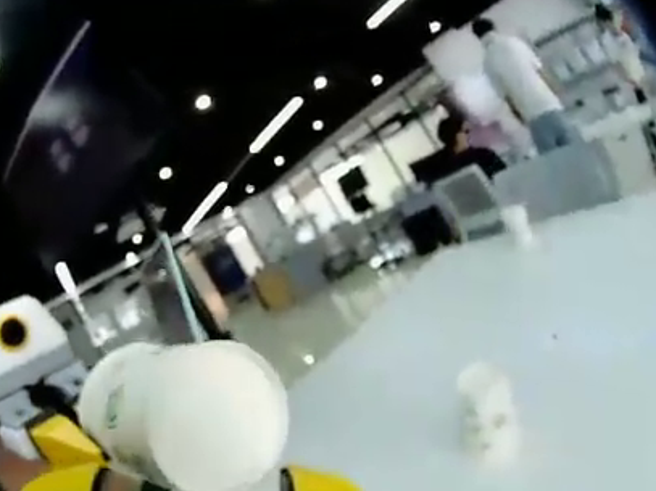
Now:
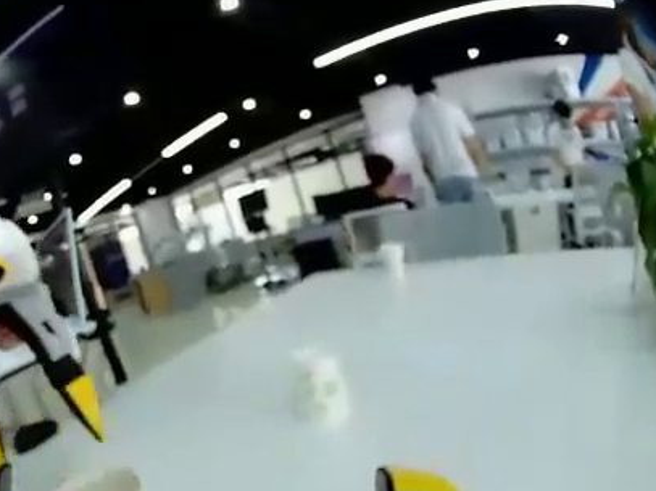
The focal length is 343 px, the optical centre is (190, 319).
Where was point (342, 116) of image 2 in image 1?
[412, 74]
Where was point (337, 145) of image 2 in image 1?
[417, 105]
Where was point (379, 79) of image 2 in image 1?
[434, 26]
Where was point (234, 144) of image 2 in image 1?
[317, 125]
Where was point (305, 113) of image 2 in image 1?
[376, 79]
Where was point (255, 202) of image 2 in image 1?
[354, 180]
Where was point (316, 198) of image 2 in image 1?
[412, 166]
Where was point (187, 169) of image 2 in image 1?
[279, 161]
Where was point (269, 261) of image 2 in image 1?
[381, 239]
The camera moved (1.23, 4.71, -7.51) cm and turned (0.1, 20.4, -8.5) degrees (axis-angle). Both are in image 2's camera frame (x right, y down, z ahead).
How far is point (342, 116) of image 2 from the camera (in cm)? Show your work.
Same point in image 1: (412, 74)
Lens distortion: too large to triangulate
Depth ≈ 462.9 cm
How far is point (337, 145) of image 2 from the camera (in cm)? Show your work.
Same point in image 1: (417, 105)
Lens distortion: too large to triangulate
Depth ≈ 493.8 cm
